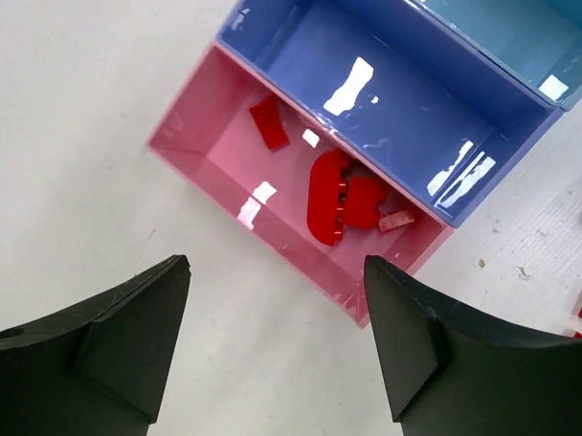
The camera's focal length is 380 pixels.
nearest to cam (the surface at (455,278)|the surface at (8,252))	the surface at (455,278)
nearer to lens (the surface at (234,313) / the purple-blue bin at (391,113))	the purple-blue bin at (391,113)
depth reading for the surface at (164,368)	4.8 inches
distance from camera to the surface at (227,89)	9.9 inches
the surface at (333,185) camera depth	9.4 inches
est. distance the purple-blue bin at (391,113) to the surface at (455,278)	4.9 inches
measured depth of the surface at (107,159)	12.0 inches
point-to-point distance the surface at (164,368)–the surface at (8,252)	12.0 inches
